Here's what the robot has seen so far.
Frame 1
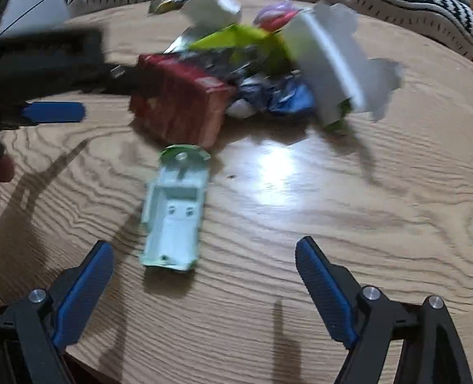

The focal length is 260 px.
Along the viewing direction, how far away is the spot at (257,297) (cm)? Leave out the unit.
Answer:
14.2
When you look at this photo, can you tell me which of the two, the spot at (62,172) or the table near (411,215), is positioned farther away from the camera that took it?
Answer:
spot at (62,172)
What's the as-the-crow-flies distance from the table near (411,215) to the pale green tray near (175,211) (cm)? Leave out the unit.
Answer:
17.4
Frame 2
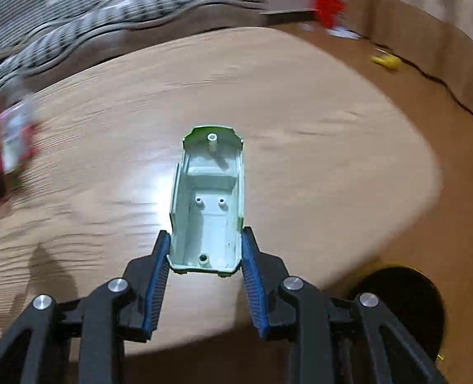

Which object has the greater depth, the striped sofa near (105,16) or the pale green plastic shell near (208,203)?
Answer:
striped sofa
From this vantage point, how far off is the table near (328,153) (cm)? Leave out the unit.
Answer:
24.6
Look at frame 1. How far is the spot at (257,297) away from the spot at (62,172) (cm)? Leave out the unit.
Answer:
18.8
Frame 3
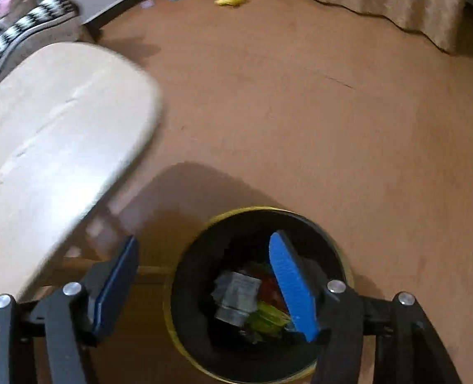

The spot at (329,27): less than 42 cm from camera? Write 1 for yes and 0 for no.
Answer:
0
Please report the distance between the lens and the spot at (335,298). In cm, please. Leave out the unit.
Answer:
7.7
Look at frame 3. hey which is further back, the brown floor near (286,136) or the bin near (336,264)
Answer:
brown floor
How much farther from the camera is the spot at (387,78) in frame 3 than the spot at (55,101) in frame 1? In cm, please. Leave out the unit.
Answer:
54.8
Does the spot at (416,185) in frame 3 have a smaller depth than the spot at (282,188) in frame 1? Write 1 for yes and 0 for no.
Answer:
0
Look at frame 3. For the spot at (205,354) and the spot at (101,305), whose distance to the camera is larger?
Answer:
spot at (205,354)
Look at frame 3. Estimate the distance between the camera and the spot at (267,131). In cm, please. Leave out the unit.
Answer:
72.6
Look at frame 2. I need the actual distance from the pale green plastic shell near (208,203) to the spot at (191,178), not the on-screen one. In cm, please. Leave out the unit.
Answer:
1.5
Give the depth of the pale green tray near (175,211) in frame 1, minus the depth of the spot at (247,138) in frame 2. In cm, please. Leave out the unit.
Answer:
-11.3
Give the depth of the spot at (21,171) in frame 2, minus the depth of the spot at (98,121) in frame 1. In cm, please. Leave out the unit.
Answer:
4.6
